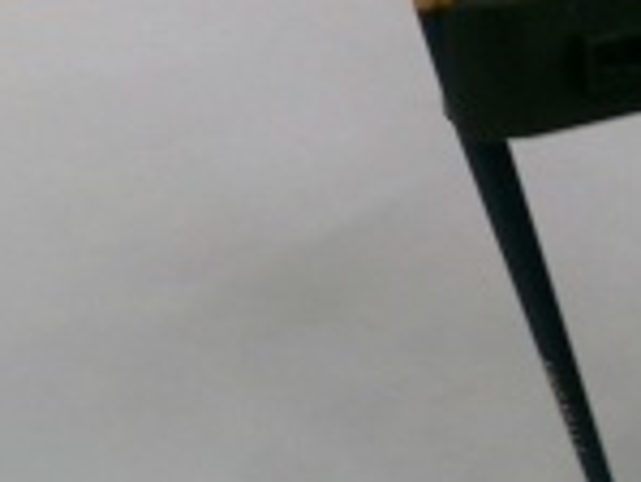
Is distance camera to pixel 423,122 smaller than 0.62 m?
yes
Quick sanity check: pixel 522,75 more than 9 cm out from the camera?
yes
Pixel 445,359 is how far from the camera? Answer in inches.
11.2
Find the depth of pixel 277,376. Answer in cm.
26.7
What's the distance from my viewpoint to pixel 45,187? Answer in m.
0.319
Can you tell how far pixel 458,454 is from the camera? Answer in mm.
257
